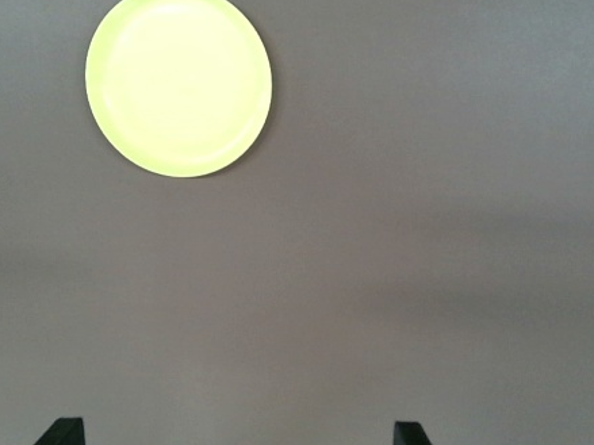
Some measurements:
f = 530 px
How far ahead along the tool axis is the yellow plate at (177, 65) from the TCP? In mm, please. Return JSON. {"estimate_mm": 394}
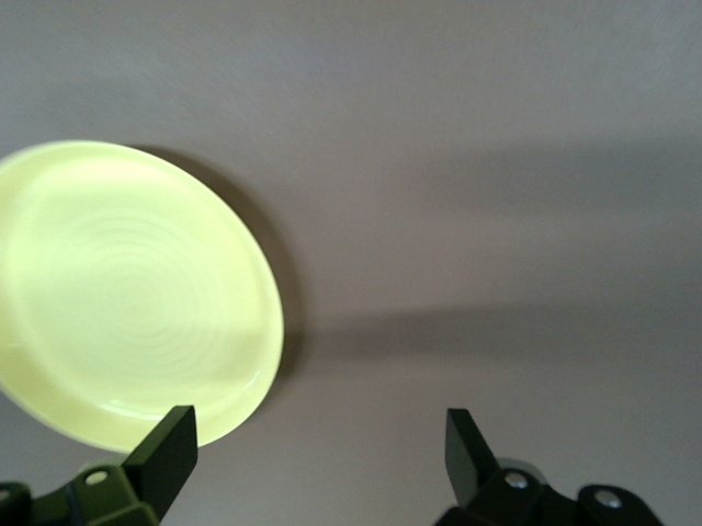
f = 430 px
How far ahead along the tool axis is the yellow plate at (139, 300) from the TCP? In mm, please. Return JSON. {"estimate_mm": 90}
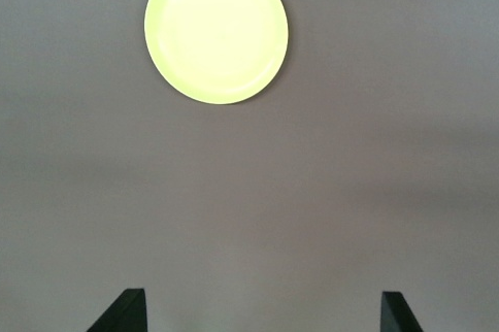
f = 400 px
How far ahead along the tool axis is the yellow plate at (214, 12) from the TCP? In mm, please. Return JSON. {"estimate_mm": 387}
